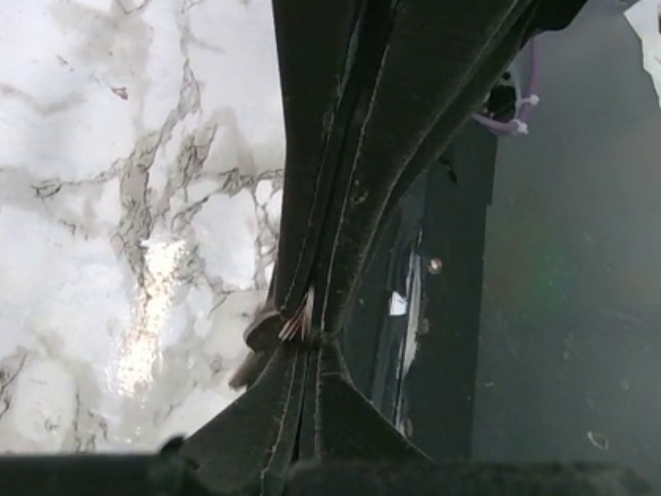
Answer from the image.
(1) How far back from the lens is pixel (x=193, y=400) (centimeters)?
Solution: 30.4 centimeters
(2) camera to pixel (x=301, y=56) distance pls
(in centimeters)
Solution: 9.3 centimeters
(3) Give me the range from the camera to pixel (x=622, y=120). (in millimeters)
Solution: 629 millimeters
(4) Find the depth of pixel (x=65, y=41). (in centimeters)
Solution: 32.1 centimeters
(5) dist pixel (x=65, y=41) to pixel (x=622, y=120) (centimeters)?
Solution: 53.1 centimeters
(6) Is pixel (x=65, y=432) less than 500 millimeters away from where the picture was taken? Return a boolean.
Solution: true
